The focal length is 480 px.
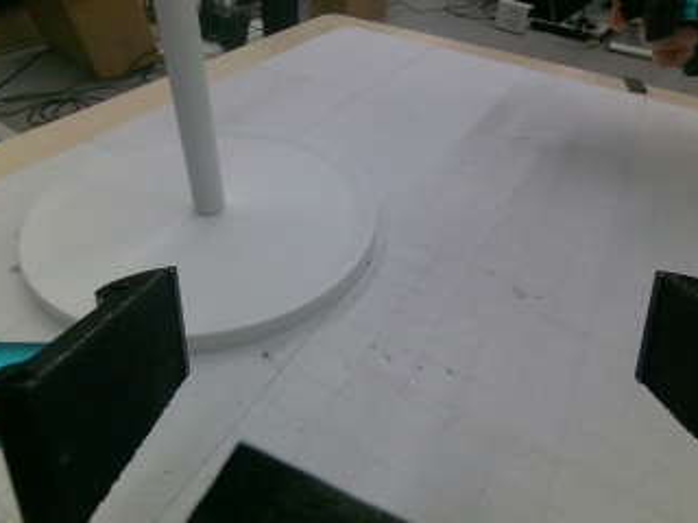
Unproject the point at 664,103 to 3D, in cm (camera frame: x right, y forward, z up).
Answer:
(34.5, 50.4, 17.3)

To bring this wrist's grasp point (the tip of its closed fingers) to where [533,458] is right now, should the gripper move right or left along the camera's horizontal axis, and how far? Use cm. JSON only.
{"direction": "right", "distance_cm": 6.5}

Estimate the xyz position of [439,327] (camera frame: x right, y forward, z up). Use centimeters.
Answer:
(4.8, 25.0, -3.5)

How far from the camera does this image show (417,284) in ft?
0.90

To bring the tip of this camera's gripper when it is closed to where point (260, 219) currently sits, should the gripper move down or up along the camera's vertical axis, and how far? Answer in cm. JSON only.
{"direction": "up", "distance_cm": 3.4}

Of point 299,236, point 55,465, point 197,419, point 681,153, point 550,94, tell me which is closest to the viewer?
point 55,465

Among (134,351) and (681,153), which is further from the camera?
(681,153)

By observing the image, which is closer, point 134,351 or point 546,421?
point 134,351

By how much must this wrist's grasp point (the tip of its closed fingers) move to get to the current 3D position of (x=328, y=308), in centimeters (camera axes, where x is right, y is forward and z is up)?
(-2.4, 14.4, -1.8)

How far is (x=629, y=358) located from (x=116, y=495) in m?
0.24

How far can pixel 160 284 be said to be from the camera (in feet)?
0.30

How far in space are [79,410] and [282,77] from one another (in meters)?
0.48

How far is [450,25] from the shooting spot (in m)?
2.99

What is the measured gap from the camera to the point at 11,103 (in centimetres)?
181.6

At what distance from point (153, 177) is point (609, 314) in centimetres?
30.0

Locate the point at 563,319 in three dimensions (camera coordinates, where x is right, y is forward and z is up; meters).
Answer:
(0.119, 0.258, -0.032)

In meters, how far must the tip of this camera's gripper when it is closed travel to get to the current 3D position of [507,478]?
0.12

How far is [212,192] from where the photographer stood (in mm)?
288

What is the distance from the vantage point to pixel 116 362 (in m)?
0.07

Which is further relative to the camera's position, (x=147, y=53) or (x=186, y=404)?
(x=147, y=53)

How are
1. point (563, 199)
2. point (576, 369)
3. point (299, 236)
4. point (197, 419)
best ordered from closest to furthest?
point (197, 419) → point (576, 369) → point (299, 236) → point (563, 199)

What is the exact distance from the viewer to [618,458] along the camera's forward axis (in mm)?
199

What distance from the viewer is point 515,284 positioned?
0.909ft

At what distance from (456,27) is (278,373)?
10.594 ft

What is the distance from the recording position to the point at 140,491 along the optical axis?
0.18 meters

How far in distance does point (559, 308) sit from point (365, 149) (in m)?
0.20

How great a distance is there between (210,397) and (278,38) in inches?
20.04
